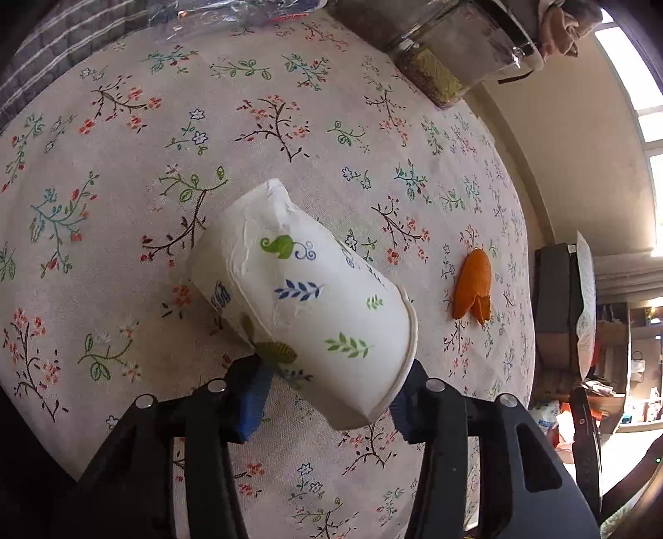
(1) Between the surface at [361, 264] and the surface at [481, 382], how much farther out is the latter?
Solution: around 12.7 cm
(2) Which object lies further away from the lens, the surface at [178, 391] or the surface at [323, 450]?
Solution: the surface at [323, 450]
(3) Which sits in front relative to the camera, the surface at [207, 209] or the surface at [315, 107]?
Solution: the surface at [207, 209]
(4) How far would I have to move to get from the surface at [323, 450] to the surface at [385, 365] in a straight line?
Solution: around 9.6 cm
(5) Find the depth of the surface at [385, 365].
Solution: around 7.7 cm
